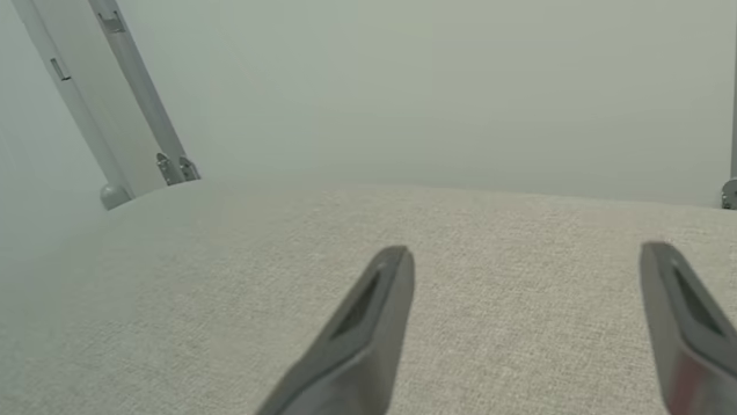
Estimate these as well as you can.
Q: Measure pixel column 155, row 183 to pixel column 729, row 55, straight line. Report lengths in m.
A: Just about 1.006 m.
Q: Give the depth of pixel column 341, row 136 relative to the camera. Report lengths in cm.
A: Close to 92.9 cm.
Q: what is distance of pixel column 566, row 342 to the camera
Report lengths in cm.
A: The depth is 27.2 cm.
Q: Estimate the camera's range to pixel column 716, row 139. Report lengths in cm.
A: 59.6 cm, roughly.
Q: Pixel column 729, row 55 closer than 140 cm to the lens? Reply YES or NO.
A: YES.
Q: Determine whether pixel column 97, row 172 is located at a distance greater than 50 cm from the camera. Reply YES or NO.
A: YES.
